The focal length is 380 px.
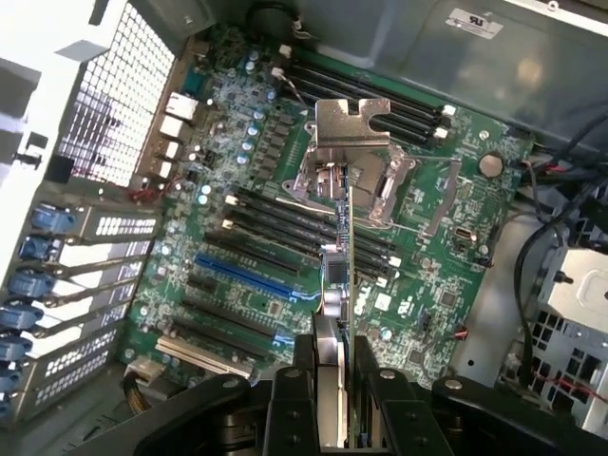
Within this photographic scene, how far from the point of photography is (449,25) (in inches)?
8.98

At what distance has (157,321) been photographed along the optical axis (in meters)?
0.34

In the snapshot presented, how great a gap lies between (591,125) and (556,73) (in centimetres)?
5.2

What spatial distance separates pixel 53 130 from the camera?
184 mm

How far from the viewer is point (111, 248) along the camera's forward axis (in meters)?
0.27

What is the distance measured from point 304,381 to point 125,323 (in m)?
0.29

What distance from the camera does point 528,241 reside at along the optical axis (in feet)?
0.92

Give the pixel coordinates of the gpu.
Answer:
(350, 237)

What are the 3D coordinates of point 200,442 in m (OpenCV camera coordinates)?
(-0.025, 0.051, 0.090)

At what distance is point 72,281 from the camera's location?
0.24m

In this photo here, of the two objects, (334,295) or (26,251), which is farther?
(26,251)

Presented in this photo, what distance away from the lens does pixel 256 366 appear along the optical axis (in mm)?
332

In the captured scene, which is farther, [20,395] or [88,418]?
[88,418]

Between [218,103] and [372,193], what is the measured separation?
0.16 metres

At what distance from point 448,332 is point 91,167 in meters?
0.31

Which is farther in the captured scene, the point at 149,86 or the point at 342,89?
the point at 342,89

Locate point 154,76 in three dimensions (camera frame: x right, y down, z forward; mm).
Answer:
(-111, -117, 277)

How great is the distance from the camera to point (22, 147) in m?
0.19
